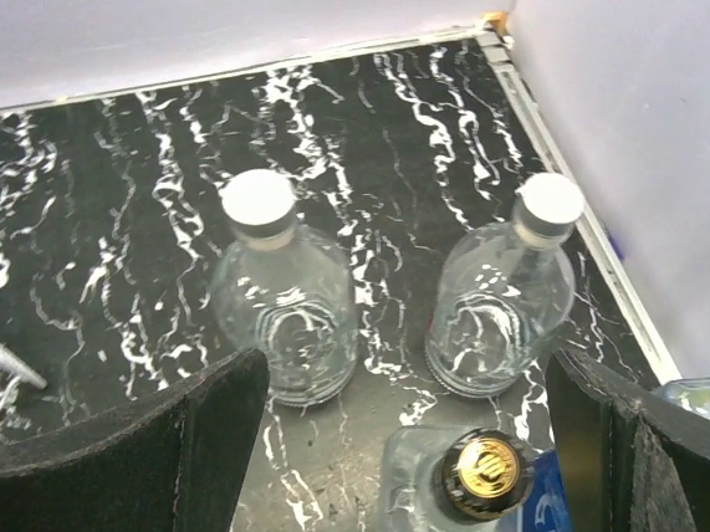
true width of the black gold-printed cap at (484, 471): 2.8 cm
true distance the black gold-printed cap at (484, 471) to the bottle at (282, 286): 18.6 cm
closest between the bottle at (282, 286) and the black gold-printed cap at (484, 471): the black gold-printed cap
